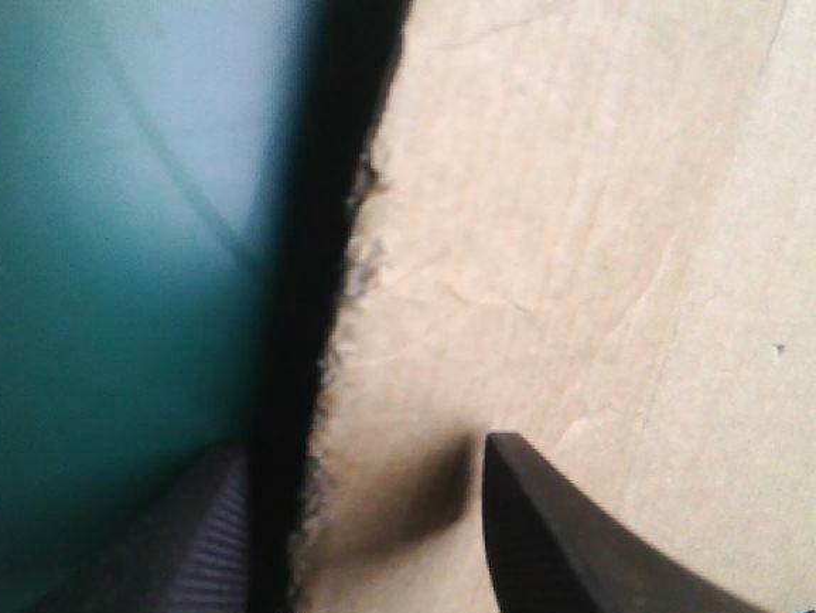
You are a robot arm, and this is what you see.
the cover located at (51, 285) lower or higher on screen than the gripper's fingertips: Higher.
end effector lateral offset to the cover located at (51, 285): Left by 4.5cm.
